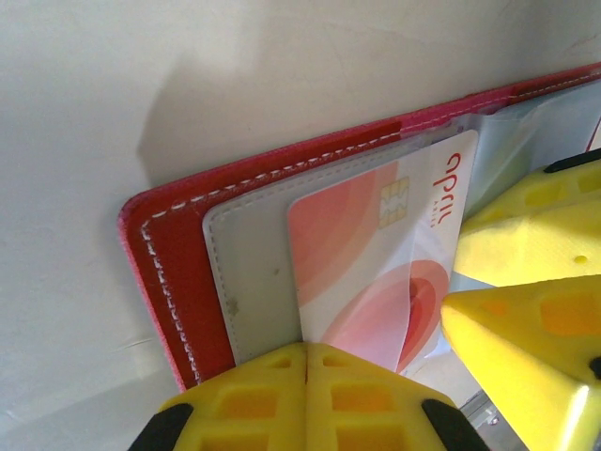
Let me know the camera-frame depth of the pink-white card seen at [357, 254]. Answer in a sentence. The depth of the pink-white card seen at [357, 254] is 8.6 cm.
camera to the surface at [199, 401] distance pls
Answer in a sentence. The surface at [199, 401] has a depth from the camera of 6.4 cm.
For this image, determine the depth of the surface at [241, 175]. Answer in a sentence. From where the picture was taken, the surface at [241, 175] is about 6.3 cm away.
